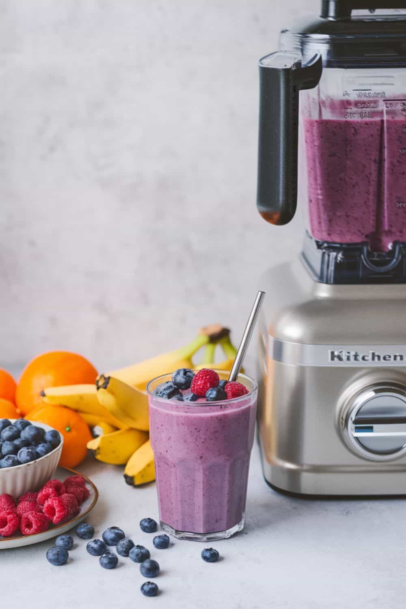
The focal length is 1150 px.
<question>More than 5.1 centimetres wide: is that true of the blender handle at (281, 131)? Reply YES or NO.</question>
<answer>NO</answer>
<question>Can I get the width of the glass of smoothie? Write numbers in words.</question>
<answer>Eight centimetres</answer>
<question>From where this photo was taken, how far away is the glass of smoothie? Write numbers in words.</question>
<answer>Ninety-one centimetres</answer>
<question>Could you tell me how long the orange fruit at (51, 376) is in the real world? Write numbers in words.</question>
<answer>Eight centimetres</answer>
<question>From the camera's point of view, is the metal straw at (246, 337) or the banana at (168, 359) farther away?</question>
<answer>The banana</answer>
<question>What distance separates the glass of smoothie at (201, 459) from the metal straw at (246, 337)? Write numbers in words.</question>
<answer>Eleven centimetres</answer>
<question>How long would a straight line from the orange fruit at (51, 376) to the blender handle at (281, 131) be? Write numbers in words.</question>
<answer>Thirty-six centimetres</answer>
